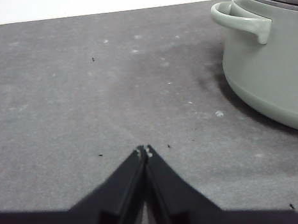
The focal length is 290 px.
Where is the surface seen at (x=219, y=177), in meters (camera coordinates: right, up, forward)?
(0.065, -0.060, 0.273)

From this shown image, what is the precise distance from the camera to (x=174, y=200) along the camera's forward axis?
0.085m

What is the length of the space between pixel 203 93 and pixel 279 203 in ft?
0.596

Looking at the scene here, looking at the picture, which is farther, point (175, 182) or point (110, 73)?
point (110, 73)

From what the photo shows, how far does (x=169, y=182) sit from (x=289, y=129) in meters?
0.269

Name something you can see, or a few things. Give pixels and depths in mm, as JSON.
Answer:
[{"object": "pot", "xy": [286, 70], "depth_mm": 278}]

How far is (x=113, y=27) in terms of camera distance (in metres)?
0.636

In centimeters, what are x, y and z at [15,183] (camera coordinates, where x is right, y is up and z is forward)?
(-12.6, -6.8, 27.9)

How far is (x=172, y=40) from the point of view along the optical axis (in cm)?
55.3

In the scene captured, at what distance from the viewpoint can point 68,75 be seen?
45.8cm

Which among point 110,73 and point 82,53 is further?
point 82,53

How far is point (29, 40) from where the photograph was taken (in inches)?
23.39

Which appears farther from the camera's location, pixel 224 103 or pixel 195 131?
pixel 224 103

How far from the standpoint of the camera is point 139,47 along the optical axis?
535mm

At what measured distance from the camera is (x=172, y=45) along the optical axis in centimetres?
53.5

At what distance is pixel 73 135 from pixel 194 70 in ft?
0.707

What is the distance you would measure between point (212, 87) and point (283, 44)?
0.144 m

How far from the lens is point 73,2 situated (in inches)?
27.84
